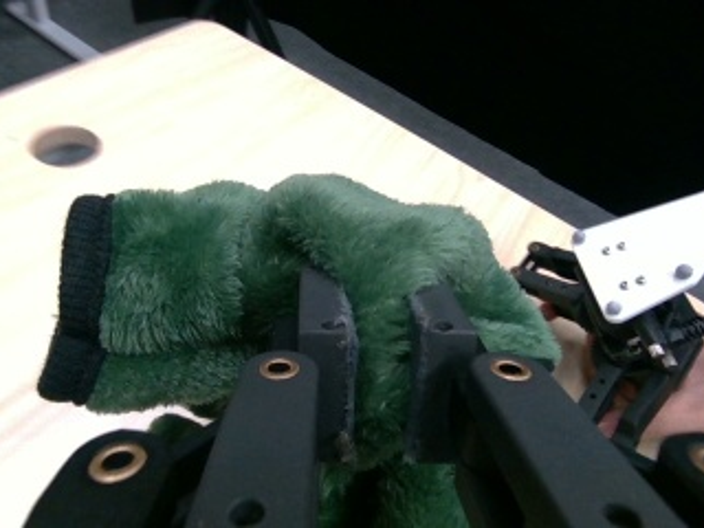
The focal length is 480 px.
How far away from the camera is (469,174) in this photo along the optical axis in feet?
1.535

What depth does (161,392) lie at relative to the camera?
11.1cm

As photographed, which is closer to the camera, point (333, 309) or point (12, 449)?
point (333, 309)

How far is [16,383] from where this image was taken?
0.814 ft

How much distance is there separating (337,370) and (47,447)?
23.1cm

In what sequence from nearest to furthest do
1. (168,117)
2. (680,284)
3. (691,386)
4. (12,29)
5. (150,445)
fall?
1. (150,445)
2. (680,284)
3. (691,386)
4. (168,117)
5. (12,29)

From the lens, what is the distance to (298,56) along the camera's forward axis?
5.375 feet

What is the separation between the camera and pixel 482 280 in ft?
0.319

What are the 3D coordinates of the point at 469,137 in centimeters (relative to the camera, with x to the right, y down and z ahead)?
(37.1, -40.2, 154.2)

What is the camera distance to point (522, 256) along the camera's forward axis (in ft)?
1.360

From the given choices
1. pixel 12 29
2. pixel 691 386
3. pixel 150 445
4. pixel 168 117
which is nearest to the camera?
pixel 150 445

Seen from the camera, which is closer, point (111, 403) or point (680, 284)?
point (111, 403)

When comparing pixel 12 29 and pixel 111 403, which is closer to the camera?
pixel 111 403

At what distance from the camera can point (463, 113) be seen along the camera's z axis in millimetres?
1483

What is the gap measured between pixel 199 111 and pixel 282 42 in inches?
55.72

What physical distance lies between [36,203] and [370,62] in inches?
56.35

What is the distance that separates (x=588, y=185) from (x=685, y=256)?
4.200ft

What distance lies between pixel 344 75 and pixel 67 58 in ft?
2.936

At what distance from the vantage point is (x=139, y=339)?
10.6 cm

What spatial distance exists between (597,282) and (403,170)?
23.8 centimetres

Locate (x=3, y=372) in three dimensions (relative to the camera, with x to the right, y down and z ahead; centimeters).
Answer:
(-19.2, 6.0, 24.9)

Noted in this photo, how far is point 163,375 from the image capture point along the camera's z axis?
11.0 cm

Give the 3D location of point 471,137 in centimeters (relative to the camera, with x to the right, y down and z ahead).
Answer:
(37.9, -40.3, 154.5)
